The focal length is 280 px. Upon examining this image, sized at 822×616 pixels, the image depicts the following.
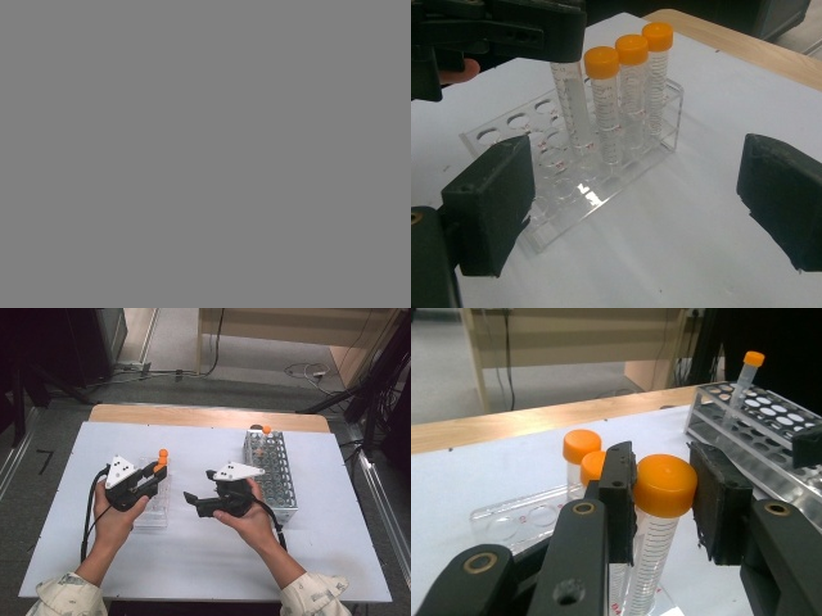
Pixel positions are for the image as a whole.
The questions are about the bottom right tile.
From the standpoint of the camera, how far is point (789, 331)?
1.07m

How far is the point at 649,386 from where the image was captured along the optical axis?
2008 mm

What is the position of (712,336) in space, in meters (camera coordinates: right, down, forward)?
(0.485, -0.633, 1.377)

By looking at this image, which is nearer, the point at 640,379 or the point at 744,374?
the point at 744,374

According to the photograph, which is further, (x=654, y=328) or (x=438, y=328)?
(x=438, y=328)

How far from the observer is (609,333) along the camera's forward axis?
1517 mm

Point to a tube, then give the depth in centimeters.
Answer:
(654, 533), 9.4 centimeters

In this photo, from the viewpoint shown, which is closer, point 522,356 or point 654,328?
point 522,356

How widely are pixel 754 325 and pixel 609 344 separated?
29.30 inches

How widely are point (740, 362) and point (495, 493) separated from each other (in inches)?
55.30

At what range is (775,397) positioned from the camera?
36.5 centimetres

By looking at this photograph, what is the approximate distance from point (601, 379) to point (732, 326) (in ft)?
3.93

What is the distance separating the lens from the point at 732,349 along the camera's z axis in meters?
1.38

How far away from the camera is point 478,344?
1.31 metres

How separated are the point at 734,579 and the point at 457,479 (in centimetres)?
27.9

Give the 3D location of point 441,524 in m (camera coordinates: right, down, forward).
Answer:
(-0.149, 0.053, 0.246)

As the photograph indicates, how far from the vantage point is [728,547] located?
0.07 metres

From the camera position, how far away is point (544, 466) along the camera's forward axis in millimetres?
320
